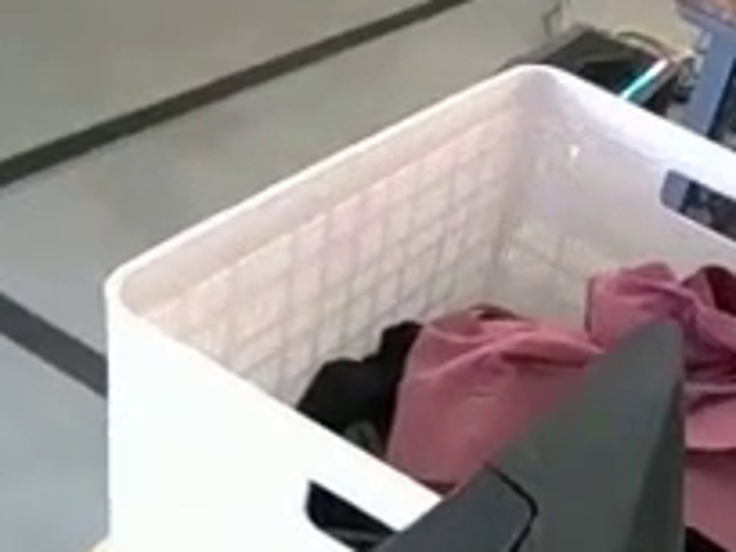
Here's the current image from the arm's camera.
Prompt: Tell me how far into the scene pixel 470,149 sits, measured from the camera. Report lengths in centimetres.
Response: 69.3

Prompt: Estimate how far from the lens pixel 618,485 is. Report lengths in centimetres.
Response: 7.2

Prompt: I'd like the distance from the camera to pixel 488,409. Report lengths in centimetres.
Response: 55.2

